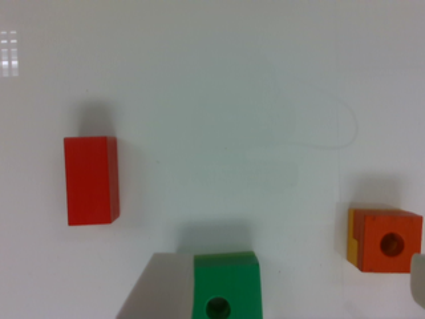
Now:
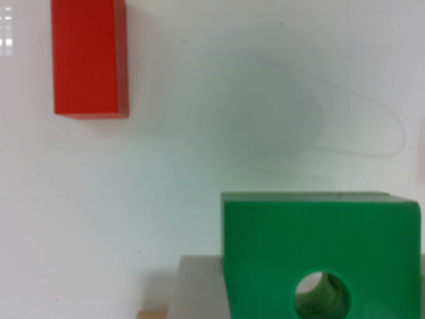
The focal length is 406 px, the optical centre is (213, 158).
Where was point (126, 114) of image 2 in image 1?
[118, 215]
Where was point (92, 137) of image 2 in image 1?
[94, 231]
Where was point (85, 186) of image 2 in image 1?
[90, 265]
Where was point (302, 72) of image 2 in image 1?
[242, 181]
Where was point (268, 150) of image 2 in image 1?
[220, 237]
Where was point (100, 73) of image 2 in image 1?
[99, 198]
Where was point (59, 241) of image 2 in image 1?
[72, 304]
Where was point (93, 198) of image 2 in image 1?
[95, 274]
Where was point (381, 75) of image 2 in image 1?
[299, 182]
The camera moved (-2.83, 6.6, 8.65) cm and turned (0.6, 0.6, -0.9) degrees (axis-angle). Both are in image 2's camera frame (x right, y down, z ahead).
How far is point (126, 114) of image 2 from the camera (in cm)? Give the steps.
Match in image 1: (118, 215)
Lens distortion: small
Corrected for the turn = (118, 215) rotated by (-0.6, -0.6, 0.9) degrees = (112, 218)
Shift in y = 218 - 114 = 104 px
Pixels from centre = 218 - 158 = 60 px
Depth = (focal length * move down - pixels from centre * move ahead) / shift = (406 * 6.6 - 60 * 8.65) / 104 = (2679.6 - 519) / 104 = 2160.6 / 104 = 20.8 cm
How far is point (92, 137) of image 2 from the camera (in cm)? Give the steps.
Match in image 1: (94, 231)
Lens distortion: small
Corrected for the turn = (94, 231) rotated by (-0.6, -0.6, 0.9) degrees = (88, 234)
Shift in y = 234 - 137 = 97 px
Pixels from centre = 234 - 158 = 76 px
Depth = (focal length * move down - pixels from centre * move ahead) / shift = (406 * 6.6 - 76 * 8.65) / 97 = (2679.6 - 657.4) / 97 = 2022.2 / 97 = 20.8 cm
